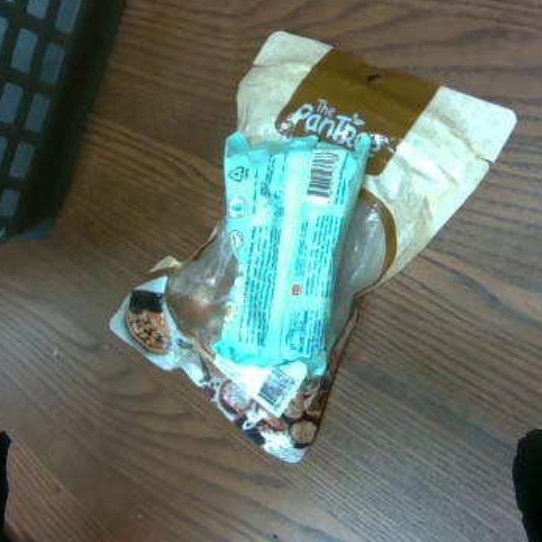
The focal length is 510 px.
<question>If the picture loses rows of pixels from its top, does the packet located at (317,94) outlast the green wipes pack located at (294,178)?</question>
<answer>No.</answer>
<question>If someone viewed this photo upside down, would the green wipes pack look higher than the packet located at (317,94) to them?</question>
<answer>Yes.</answer>
